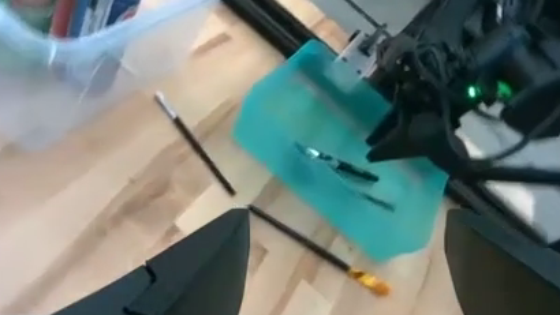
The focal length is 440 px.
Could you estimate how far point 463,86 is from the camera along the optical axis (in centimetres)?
42.2

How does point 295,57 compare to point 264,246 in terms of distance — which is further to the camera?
point 295,57

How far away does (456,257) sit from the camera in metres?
0.098

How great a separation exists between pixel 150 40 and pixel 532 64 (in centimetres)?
33.6

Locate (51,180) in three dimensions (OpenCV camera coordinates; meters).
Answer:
(-0.192, 0.019, 0.385)

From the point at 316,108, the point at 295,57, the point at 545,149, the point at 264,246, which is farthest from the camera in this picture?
the point at 545,149

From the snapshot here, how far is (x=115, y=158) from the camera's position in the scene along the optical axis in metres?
0.425

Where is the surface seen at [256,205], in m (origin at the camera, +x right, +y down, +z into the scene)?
(-0.024, 0.050, 0.474)

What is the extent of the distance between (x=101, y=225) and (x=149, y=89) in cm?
17.0

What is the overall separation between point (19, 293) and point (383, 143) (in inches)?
13.97

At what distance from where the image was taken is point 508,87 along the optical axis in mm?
393

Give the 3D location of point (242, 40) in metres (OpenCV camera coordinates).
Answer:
(-0.052, -0.164, 0.620)

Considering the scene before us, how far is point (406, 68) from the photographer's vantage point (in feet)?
1.431

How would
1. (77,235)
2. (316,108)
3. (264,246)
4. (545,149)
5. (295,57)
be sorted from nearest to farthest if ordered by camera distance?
(77,235) < (264,246) < (295,57) < (316,108) < (545,149)

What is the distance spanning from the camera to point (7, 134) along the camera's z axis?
0.388m

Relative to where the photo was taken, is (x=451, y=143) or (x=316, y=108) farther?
(x=316, y=108)

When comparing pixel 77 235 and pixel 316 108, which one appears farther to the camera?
pixel 316 108

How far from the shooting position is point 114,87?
42.2 cm

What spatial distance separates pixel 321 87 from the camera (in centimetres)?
63.6

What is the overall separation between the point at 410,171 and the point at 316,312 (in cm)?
28.4

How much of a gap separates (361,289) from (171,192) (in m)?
0.226

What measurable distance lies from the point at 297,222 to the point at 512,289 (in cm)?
41.5

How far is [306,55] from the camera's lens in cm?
60.0
